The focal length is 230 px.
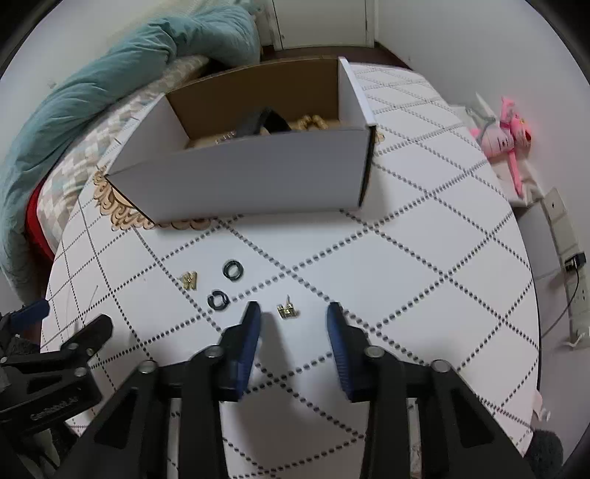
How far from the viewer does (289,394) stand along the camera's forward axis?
0.373ft

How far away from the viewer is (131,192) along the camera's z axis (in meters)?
0.136

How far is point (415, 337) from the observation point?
0.384ft

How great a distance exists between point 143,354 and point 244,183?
0.479 ft

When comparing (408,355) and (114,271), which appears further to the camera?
(114,271)

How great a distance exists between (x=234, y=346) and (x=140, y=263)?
141 mm

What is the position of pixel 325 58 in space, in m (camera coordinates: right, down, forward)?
(0.028, -0.168, 0.144)

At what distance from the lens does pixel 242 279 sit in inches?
5.81

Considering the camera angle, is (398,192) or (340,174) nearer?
(340,174)

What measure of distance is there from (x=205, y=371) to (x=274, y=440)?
0.084m

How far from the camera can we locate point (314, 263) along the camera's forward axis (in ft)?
0.478

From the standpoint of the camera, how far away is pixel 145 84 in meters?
0.394

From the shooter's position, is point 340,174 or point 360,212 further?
point 360,212

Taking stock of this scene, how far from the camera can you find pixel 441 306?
121 millimetres

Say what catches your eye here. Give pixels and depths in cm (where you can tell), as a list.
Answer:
- pink plush toy (509, 125)
- power strip (579, 297)
- white cardboard box (258, 177): 13.0 cm
- black band (264, 120)

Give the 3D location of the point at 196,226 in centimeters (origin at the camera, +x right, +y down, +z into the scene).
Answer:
(-7.8, -1.9, 17.1)

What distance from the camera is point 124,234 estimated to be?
0.183m

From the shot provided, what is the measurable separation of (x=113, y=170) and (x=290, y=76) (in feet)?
0.554
